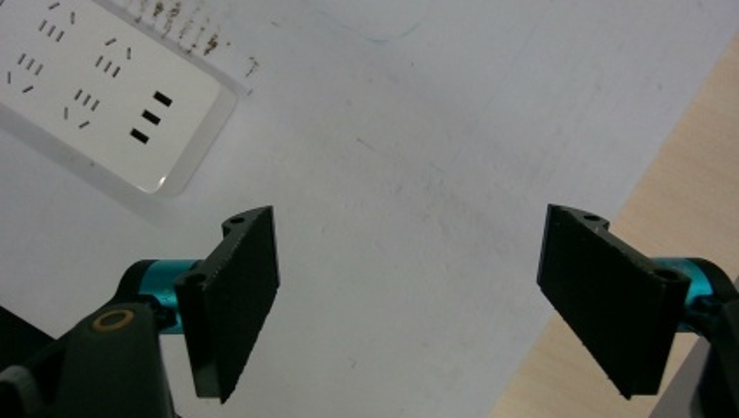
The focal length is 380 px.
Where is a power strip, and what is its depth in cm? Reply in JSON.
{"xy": [96, 82], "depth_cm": 23.7}
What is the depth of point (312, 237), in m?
0.27
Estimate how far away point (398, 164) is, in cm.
26.6
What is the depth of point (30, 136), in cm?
26.6
